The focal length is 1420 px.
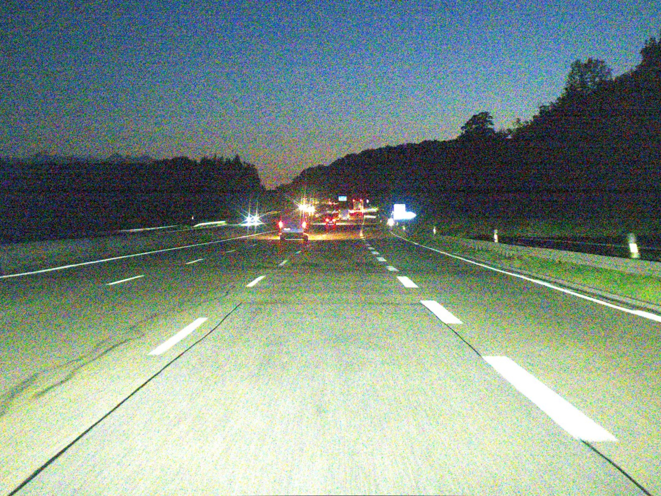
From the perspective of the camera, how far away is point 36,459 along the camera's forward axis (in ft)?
30.4

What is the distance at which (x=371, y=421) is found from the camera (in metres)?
11.2

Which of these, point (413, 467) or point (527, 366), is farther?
point (527, 366)

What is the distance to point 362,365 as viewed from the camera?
15.6 meters

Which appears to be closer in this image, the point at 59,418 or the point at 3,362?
the point at 59,418

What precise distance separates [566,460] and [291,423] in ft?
7.98

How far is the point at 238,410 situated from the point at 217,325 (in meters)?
9.59

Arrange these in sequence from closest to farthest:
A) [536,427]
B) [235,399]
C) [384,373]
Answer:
1. [536,427]
2. [235,399]
3. [384,373]

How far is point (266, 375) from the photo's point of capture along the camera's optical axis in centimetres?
1453

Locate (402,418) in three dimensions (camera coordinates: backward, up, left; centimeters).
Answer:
(-1143, -136, -58)

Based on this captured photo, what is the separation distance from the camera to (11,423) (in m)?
11.1

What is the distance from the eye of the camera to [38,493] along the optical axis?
26.6ft

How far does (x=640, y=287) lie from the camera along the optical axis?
29.4 m

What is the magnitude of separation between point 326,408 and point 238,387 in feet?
5.82

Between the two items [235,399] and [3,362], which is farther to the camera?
[3,362]

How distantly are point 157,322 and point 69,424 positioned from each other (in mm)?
11290

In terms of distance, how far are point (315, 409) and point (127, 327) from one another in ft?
31.6

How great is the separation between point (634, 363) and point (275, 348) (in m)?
4.40

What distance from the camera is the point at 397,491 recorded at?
8292mm

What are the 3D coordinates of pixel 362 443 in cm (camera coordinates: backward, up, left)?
(-1007, -138, -23)

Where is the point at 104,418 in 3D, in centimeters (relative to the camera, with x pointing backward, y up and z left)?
(-1127, -134, 179)

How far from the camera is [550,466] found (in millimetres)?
9111

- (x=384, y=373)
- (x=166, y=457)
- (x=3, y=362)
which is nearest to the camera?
(x=166, y=457)
